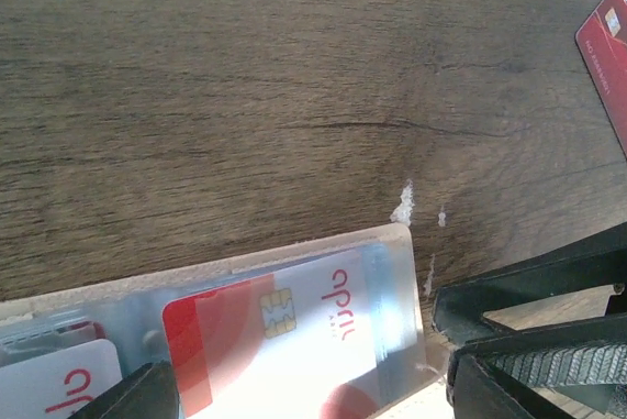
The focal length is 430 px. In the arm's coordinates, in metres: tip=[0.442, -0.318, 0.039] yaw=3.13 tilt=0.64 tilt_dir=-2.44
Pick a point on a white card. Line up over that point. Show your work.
White card: at (10, 404)
Where the gripper would land: (286, 365)
Error right in the picture ~ -0.057 m
Error up in the picture ~ 0.003 m
Picture right, in the arm's axes = (cos(yaw), sin(yaw)) = (cos(3.13), sin(3.13)) = (-1.000, 0.012)
Picture up, in the arm's axes = (-sin(yaw), cos(yaw)) = (-0.012, -1.000)
Move = error right * picture right + error up * picture up = -0.057 * (-1.000, 0.012) + 0.003 * (-0.012, -1.000) = (0.057, -0.004) m
Target = tip + move = (0.442, -0.318) + (0.057, -0.004) = (0.499, -0.322) m
Length of the move = sqrt(0.057**2 + (-0.004)**2) = 0.057 m
Lined up to begin with (within 0.02 m)? 0.057 >= 0.02, so no
